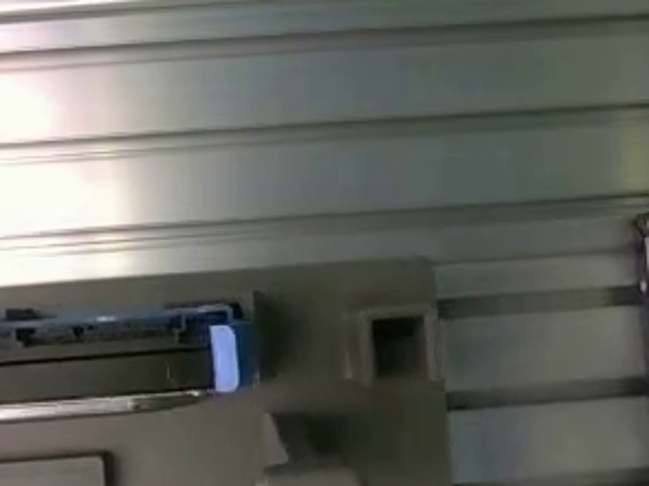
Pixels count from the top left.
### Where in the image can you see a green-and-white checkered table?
This image doesn't seem to have a green-and-white checkered table in it.

### What's the z-distance of the spot at (x=249, y=75) from the camera? Answer in a sentence.
The camera is 377 mm from the spot at (x=249, y=75).

